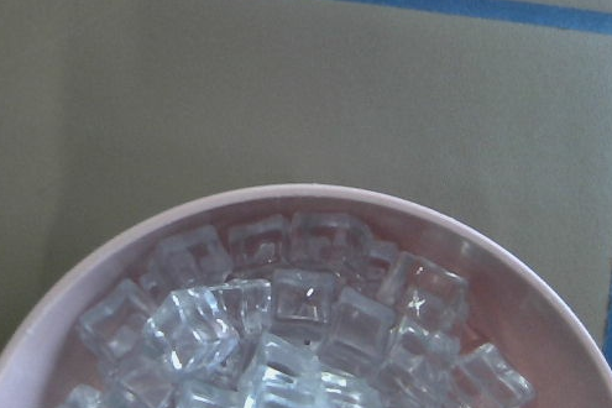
distance camera the ice at <352, 348>
A. 8 inches B. 4 inches
A

